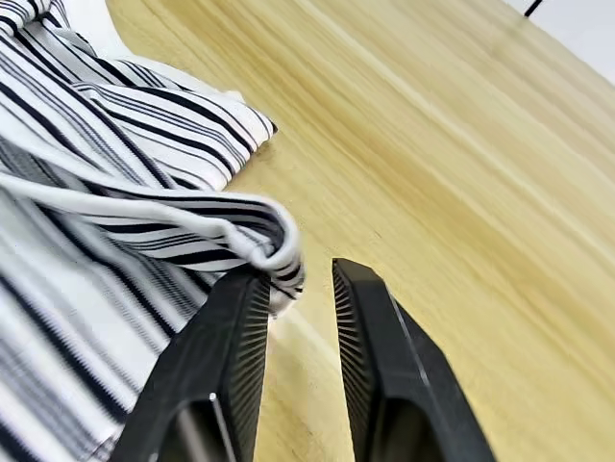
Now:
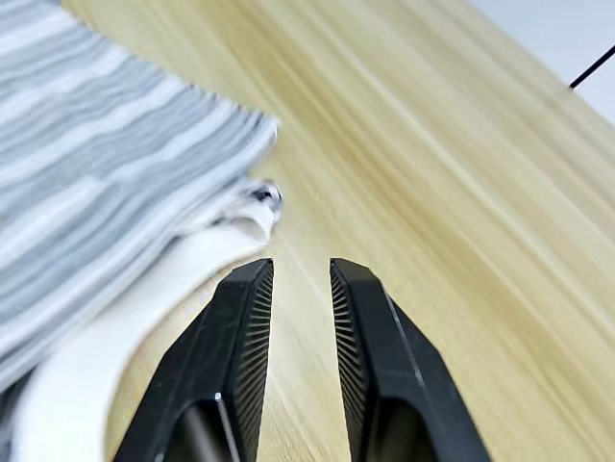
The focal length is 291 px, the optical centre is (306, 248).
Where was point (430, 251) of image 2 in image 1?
[381, 175]
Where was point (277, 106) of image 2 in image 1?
[167, 22]
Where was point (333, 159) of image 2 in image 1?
[248, 78]
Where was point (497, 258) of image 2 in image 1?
[462, 177]
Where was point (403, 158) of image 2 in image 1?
[340, 76]
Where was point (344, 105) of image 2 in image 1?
[261, 21]
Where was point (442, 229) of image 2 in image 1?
[394, 150]
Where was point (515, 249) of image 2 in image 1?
[482, 166]
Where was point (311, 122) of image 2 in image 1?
[216, 39]
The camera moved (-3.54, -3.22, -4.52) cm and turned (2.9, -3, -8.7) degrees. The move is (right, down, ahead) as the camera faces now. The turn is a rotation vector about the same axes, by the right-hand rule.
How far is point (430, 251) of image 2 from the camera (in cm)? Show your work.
Same point in image 1: (381, 175)
Lens distortion: small
With the camera's turn undone = (381, 175) rotated by (-2.9, 3, 8.7) degrees = (406, 203)
Disparity in y = 203 - 251 = -48 px
Pixels from centre = 203 - 248 = -45 px
Depth = (focal length × move down - pixels from centre × move ahead) / disparity = (291 × (-3.22) - (-45) × (-4.52)) / (-48) = (-937.02 - 203.4) / (-48) = -1140.42 / (-48) = 23.8 cm
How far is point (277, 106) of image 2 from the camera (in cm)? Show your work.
Same point in image 1: (167, 22)
Lens distortion: small
With the camera's turn undone = (167, 22) rotated by (-2.9, 3, 8.7) degrees = (222, 33)
Disparity in y = 33 - 106 = -73 px
Pixels from centre = 33 - 248 = -215 px
Depth = (focal length × move down - pixels from centre × move ahead) / disparity = (291 × (-3.22) - (-215) × (-4.52)) / (-73) = (-937.02 - 971.8) / (-73) = -1908.82 / (-73) = 26.1 cm
